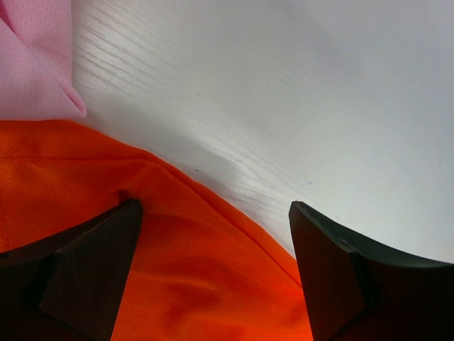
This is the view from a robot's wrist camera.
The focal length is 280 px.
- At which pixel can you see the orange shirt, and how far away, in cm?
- column 191, row 270, 17.3 centimeters
